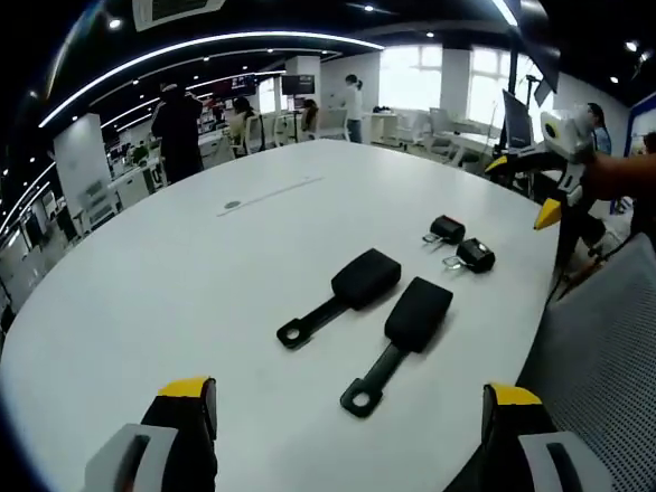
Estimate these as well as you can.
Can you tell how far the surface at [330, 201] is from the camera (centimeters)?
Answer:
The surface at [330, 201] sits about 46.0 cm away.
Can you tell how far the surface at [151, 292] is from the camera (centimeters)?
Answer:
The surface at [151, 292] sits about 28.3 cm away.
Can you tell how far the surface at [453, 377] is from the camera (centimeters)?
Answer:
The surface at [453, 377] sits about 17.0 cm away.
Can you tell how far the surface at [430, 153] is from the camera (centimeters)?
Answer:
The surface at [430, 153] sits about 269.0 cm away.
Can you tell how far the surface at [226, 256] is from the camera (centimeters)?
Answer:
The surface at [226, 256] sits about 33.7 cm away.
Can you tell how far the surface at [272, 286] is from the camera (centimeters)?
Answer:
The surface at [272, 286] sits about 28.2 cm away.
